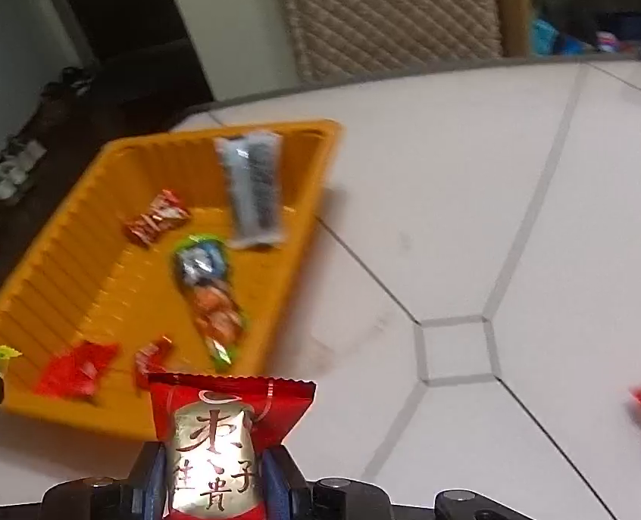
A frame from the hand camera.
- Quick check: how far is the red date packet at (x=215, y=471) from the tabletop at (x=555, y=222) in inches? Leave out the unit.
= 14.0
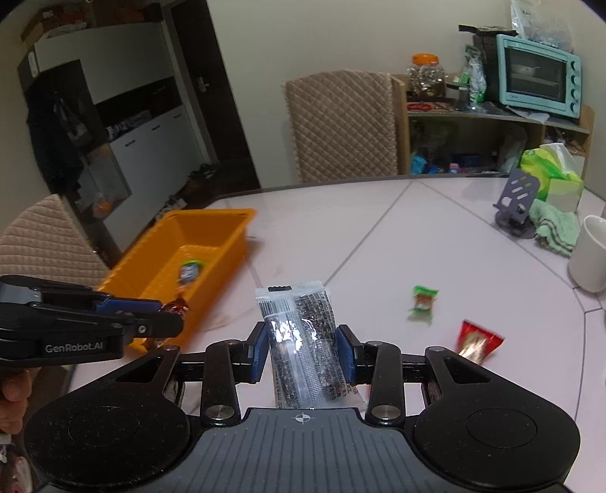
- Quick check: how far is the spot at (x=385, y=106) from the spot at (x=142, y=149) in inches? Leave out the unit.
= 83.8
